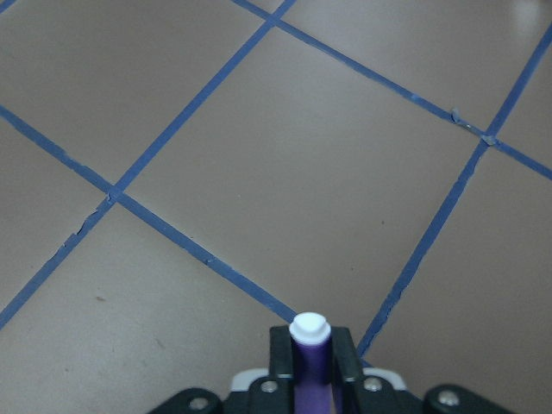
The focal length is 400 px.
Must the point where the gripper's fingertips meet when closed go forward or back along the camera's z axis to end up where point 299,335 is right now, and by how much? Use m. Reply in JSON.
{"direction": "back", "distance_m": 0.019}

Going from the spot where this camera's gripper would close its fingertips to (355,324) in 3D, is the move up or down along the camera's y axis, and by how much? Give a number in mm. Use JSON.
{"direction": "down", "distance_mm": 34}

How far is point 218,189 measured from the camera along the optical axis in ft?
1.153

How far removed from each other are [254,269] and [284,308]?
0.039 metres

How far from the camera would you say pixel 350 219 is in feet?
1.131

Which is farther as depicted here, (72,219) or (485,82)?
(485,82)

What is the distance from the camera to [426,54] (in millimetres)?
407

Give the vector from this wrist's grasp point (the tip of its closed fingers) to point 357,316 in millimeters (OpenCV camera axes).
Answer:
(50, 28, 157)

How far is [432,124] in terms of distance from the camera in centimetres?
37.9

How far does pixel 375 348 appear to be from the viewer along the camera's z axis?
1.014 feet

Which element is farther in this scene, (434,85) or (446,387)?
(434,85)

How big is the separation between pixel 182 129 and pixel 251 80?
8.4cm

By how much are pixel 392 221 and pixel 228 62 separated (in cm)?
22.2

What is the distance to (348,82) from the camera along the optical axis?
393mm

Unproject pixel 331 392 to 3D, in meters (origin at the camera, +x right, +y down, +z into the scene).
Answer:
(0.015, 0.051, 0.110)

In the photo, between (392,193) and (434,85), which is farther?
(434,85)

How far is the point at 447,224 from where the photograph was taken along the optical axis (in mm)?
345

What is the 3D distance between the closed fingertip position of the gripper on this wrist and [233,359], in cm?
16.1

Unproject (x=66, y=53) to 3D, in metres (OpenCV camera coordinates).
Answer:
(-0.211, -0.155, 0.398)

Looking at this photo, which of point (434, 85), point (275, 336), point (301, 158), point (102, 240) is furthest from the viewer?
point (434, 85)

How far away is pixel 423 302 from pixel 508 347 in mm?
72

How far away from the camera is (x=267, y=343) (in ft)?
1.011

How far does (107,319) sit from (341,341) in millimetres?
236

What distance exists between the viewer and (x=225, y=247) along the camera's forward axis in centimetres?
33.4

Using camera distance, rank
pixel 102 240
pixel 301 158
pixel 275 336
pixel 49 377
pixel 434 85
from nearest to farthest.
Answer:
pixel 275 336 → pixel 49 377 → pixel 102 240 → pixel 301 158 → pixel 434 85

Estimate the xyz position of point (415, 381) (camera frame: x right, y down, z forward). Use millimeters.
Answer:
(103, 131, 301)

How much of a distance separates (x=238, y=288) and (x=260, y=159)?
11.7 centimetres
